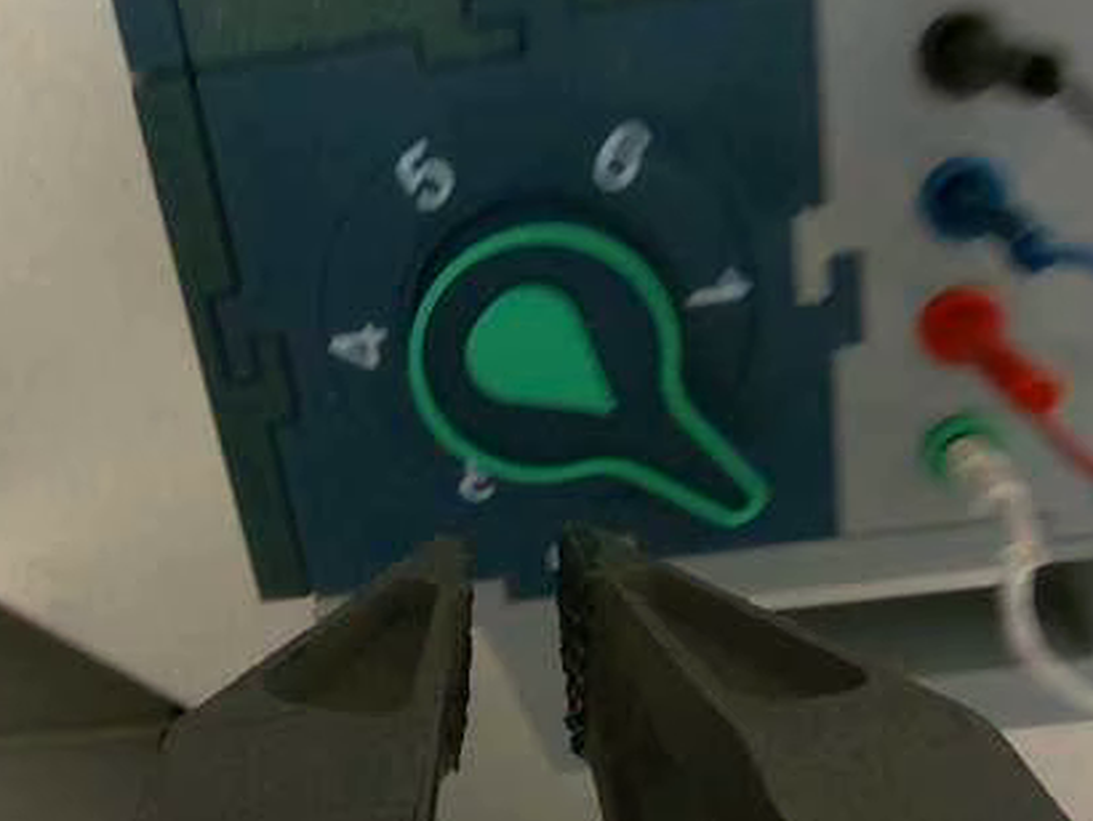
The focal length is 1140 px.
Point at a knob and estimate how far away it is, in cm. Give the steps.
Pixel: (537, 374)
Edge pixels: (575, 481), (625, 243)
Span in pixels = sqrt((625 - 575)**2 + (481 - 243)**2) = 243 px
Physical span ~ 4.0 cm
Distance from the camera = focal length * physical span / span in pixels = 1140 * 4.0 / 243 = 18.8 cm
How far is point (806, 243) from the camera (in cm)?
19.0
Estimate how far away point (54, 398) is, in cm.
30.3
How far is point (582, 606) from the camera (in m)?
0.123
